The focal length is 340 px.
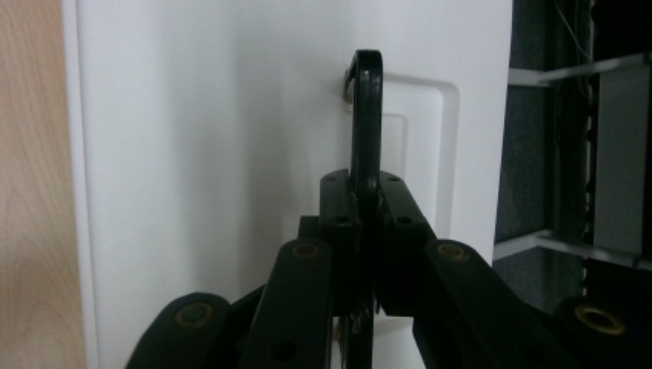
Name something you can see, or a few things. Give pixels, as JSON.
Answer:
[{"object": "lid", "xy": [192, 139]}]

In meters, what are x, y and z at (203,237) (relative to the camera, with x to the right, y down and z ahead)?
(-0.061, 0.027, 0.166)

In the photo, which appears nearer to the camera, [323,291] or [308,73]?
[323,291]

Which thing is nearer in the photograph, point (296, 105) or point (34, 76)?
point (296, 105)

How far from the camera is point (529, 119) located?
1.50 meters

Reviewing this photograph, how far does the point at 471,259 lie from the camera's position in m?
0.07

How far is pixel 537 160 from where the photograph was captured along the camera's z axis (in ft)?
5.12

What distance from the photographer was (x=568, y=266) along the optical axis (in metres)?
1.82

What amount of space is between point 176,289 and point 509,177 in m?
1.58

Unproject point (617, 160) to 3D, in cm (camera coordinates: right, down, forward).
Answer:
(115.8, -9.3, 131.5)

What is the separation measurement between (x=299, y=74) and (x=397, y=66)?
2.34 inches

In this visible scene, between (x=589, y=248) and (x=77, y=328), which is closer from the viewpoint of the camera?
(x=77, y=328)

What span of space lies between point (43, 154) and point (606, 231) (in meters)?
1.81

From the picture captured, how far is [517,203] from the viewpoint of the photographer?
151.3 cm

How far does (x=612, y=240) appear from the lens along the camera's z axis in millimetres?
1374

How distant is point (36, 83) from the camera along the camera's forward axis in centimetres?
21.2

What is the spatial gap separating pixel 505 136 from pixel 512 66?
0.29 meters

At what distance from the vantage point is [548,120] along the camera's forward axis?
1.57m
